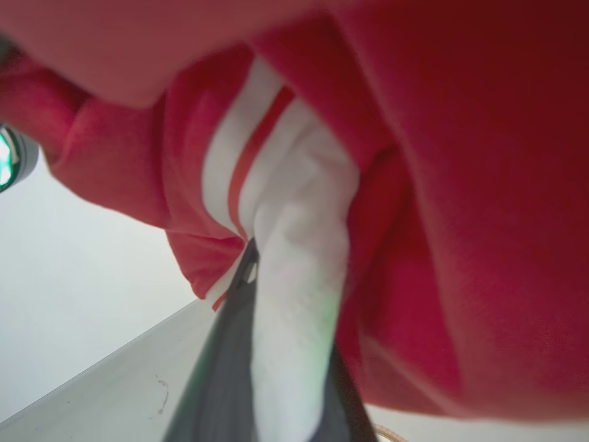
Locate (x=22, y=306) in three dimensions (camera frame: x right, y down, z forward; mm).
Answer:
(-503, 160, 493)

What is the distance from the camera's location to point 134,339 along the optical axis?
71.4 cm

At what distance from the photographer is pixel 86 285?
56.2 cm

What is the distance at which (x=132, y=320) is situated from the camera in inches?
25.97

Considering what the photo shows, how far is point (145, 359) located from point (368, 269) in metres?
0.780

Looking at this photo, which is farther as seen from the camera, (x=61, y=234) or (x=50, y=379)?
(x=50, y=379)

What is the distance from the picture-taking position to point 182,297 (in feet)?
2.453

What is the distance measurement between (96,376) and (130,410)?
0.444ft

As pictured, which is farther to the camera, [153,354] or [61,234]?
[153,354]

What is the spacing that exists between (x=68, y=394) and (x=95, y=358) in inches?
3.54

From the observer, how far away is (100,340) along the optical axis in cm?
62.3

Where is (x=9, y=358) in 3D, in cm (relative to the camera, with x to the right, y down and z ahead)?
(-54.6, 26.7, 50.3)

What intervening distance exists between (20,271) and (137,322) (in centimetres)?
27.5

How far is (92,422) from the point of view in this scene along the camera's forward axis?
55.4 centimetres

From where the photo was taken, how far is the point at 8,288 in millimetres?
467

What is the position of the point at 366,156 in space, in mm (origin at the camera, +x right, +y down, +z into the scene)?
(17, -15, 74)

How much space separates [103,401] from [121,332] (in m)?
0.142

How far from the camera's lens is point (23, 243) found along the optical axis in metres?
0.464

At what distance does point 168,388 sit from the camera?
62.4 cm

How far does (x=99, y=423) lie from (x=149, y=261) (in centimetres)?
33.8
